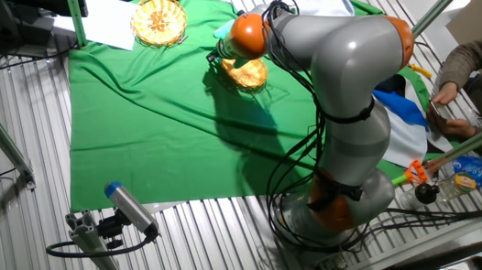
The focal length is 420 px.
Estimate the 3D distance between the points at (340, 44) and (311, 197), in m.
0.388
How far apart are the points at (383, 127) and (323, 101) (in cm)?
14.2
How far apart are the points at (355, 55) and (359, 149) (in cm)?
22.6
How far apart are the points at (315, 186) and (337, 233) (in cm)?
12.2
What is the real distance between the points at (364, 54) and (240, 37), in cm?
40.2
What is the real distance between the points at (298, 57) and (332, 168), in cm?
26.0
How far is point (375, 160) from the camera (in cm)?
88.9
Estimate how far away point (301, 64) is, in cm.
94.5
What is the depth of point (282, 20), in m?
0.990
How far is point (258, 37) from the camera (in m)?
1.091
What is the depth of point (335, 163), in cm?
91.5
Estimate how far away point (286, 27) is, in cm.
95.4
